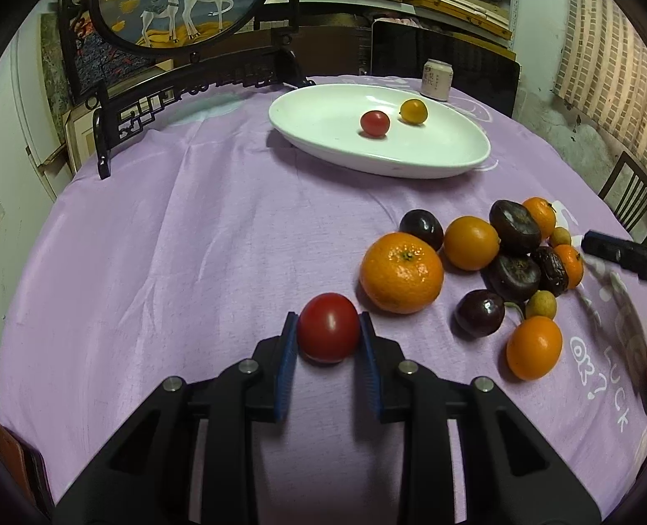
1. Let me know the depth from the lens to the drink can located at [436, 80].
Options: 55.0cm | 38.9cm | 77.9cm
38.9cm
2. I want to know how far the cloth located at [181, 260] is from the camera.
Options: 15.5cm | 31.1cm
15.5cm
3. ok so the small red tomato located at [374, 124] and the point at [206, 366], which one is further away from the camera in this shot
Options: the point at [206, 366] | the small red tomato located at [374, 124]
the small red tomato located at [374, 124]
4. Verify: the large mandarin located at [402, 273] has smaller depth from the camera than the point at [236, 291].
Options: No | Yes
Yes
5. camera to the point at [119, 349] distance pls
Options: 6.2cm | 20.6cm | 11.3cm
11.3cm
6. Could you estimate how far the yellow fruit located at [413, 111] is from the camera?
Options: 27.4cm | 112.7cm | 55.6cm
27.4cm
